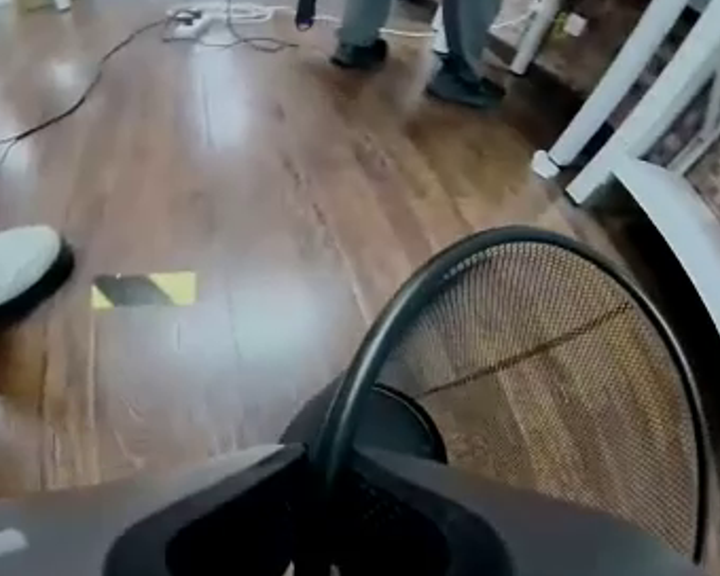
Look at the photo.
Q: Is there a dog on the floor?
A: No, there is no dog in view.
Q: does the point at (x=178, y=172) sit closer to the lens than the point at (x=102, y=399) does
True or false?
A: false
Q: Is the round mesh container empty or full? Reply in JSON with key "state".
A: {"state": "empty"}
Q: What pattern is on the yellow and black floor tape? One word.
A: Striped
